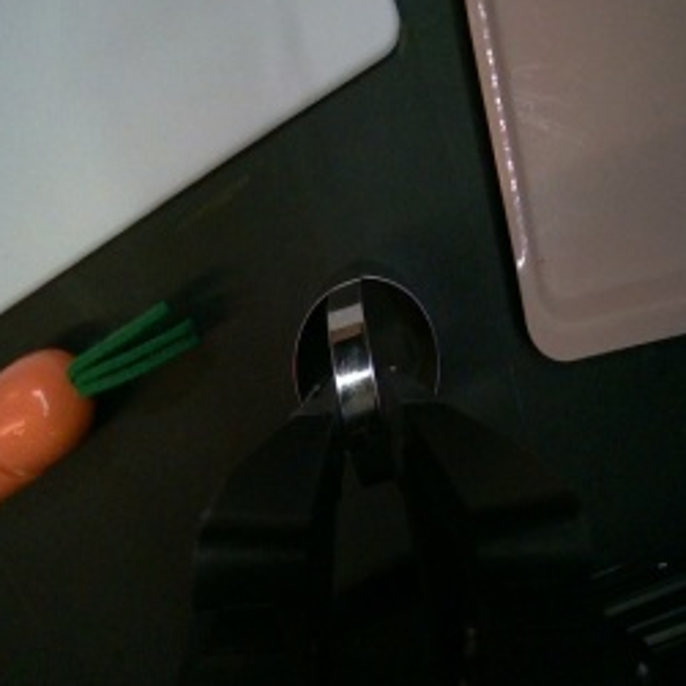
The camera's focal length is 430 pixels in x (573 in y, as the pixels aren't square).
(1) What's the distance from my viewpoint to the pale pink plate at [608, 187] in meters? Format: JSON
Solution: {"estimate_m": 0.166}
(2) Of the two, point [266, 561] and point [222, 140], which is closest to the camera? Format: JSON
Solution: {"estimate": "point [266, 561]"}
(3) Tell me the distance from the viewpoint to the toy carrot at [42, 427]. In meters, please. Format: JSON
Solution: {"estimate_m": 0.165}
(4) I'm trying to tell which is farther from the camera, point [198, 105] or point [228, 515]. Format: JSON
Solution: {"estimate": "point [198, 105]"}
